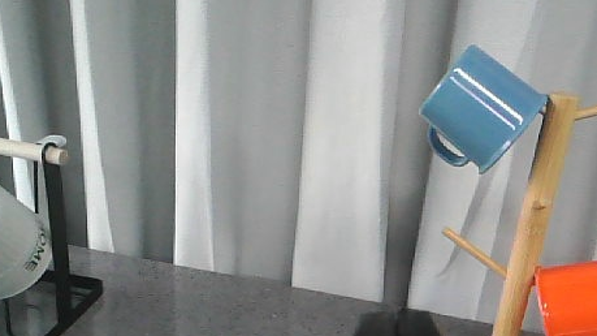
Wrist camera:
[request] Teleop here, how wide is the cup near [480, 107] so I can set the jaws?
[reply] The cup near [480, 107] has a width of 2.6in.
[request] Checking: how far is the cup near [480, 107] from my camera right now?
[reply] The cup near [480, 107] appears at a camera distance of 17.4in.
